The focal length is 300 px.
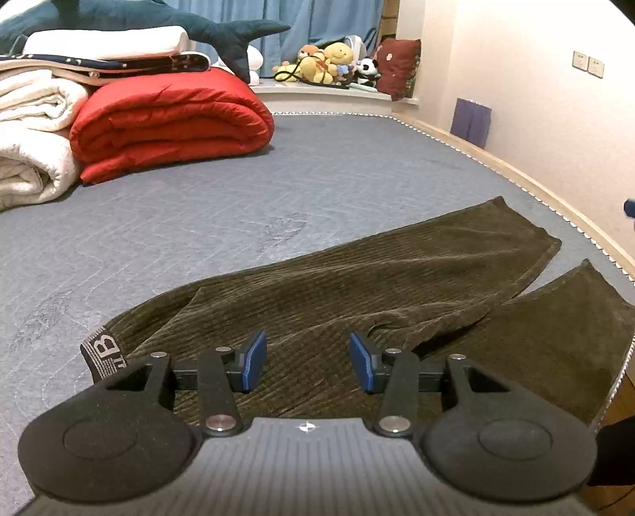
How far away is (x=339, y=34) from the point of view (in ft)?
5.419

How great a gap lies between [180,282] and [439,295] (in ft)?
1.255

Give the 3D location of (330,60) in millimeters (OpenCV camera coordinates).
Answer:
(113, -1162, 1364)

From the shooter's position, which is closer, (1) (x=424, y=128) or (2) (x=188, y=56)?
(2) (x=188, y=56)

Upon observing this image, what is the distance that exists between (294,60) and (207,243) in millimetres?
1732

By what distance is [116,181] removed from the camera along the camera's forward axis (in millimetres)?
688

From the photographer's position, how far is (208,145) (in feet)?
2.525

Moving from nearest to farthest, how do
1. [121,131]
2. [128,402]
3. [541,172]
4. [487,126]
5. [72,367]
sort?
1. [128,402]
2. [72,367]
3. [121,131]
4. [541,172]
5. [487,126]

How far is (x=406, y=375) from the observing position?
0.085 meters

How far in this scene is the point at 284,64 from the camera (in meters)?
1.516

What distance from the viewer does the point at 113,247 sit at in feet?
1.536

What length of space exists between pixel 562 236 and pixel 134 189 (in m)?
1.220

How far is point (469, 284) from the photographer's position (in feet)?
1.440

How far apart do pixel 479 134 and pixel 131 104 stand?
1.584 metres

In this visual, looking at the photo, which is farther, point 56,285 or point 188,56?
point 188,56

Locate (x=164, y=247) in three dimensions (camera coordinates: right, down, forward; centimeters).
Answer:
(-25.2, -4.1, 47.9)

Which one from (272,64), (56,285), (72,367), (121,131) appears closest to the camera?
(72,367)

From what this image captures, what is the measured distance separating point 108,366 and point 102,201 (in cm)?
54.9

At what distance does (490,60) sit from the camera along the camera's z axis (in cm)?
112.9

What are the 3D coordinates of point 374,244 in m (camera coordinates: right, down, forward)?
(0.103, -0.043, 0.475)

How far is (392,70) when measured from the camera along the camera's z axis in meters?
1.370

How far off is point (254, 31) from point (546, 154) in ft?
4.568

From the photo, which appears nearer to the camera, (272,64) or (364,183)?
(364,183)
